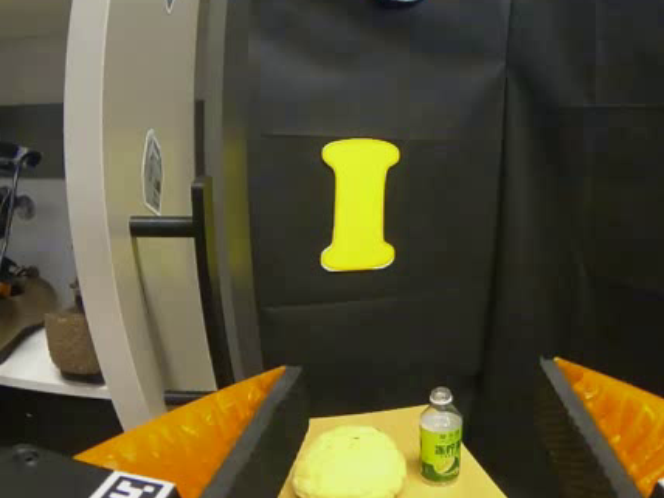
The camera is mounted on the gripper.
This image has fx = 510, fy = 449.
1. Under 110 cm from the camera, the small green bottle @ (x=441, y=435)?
Yes
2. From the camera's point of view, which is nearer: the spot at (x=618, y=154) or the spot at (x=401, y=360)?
The spot at (x=618, y=154)
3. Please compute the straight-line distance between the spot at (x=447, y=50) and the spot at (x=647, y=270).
Approximately 72.5 cm
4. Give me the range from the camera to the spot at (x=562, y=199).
Approximately 99.2 cm
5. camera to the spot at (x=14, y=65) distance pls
Approximately 61.5 cm
